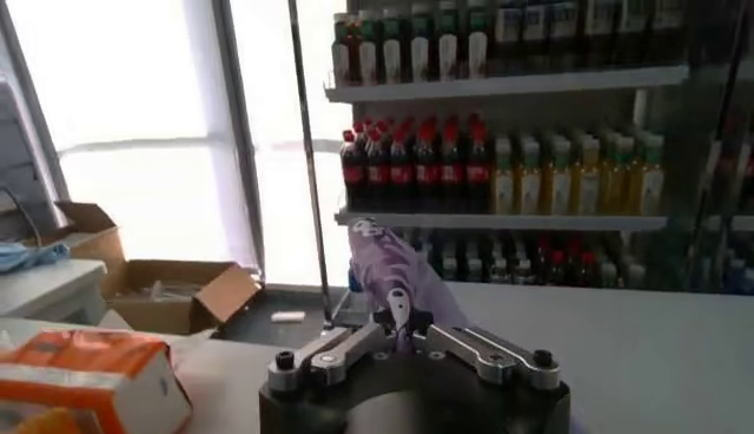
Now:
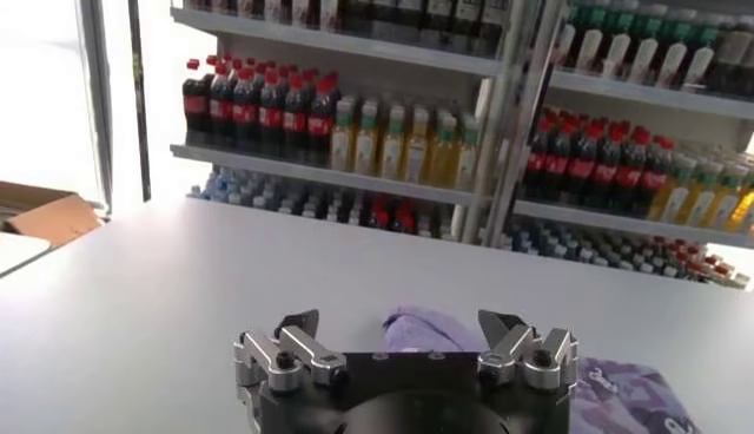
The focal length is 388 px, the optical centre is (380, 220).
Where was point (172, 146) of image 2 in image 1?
[336, 215]
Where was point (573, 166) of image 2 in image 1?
out of view
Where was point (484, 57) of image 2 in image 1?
[660, 65]
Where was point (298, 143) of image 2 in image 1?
[459, 193]
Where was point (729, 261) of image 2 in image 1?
out of view
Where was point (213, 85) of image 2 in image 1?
[370, 152]
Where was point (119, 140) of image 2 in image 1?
[266, 211]
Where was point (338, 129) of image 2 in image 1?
[499, 172]
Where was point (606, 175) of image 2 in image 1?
out of view
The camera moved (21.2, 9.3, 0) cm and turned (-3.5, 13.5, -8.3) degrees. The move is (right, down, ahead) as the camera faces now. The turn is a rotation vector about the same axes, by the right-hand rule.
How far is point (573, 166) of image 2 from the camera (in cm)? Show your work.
Same point in image 1: out of view, so can't triangulate
Depth: about 111.6 cm
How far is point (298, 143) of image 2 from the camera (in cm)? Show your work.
Same point in image 1: (459, 193)
Lens distortion: small
With the camera's turn undone = (459, 193) rotated by (3.5, -13.5, 8.3) degrees = (372, 175)
Disparity in x = 372 - 298 = 74 px
Pixels from centre = 372 - 380 = -8 px
Depth = (focal length * move right - pixels from centre * move ahead) / disparity = (388 * 21.2 - (-8) * 0) / 74 = (8225.6 - 0) / 74 = 8225.6 / 74 = 111.2 cm
